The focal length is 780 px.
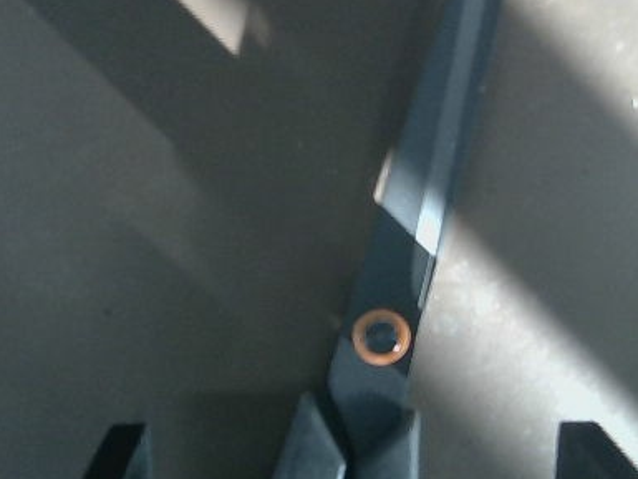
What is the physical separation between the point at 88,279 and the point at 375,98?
2.61 inches

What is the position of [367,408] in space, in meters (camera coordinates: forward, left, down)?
(0.149, -0.009, 0.033)

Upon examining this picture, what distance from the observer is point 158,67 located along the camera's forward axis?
14.7 centimetres

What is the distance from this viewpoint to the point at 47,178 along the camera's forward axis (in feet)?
0.49

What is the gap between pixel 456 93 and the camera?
0.14 m

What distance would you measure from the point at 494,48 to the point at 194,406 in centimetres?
9.1

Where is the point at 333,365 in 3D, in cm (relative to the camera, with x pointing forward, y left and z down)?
(15.0, -0.3, 2.4)

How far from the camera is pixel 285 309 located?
0.503 ft

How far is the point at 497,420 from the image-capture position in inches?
6.13

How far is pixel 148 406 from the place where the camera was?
157mm

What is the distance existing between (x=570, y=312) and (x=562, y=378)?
0.53 inches

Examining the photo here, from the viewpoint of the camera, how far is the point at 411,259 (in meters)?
0.14

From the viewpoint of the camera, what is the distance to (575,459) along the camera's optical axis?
0.13 meters

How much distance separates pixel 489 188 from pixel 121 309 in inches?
2.98

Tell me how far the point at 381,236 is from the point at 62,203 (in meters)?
0.06

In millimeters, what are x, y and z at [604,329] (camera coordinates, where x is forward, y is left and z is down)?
(152, -56, 18)

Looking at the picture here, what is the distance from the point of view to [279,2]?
0.473 feet

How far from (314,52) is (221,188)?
31 mm
